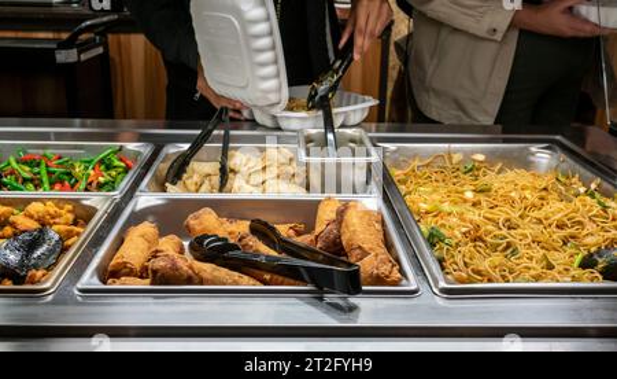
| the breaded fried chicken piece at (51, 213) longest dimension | 5 centimetres |
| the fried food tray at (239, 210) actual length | 33 centimetres |
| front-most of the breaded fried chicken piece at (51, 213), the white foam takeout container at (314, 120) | the breaded fried chicken piece |
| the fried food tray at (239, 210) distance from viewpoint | 101 centimetres |
